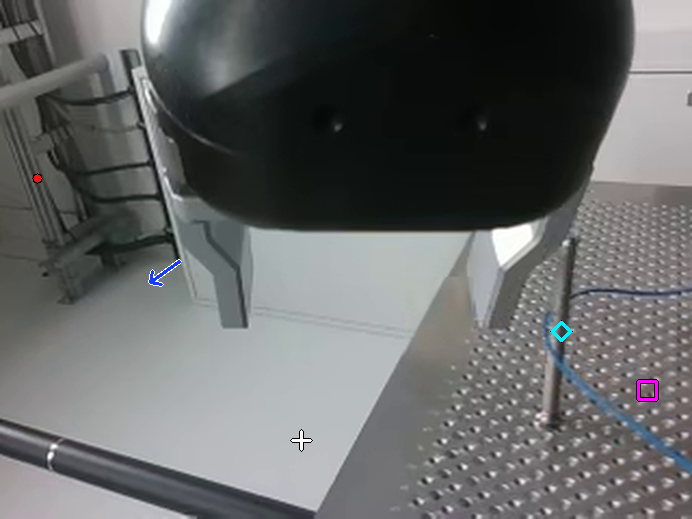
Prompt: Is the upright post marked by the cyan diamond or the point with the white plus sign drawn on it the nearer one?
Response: upright post marked by the cyan diamond

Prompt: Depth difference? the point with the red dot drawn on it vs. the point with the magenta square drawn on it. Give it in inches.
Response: 56.3

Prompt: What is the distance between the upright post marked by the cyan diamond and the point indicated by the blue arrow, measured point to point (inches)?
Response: 74.0

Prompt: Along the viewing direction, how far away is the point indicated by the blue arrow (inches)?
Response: 85.2

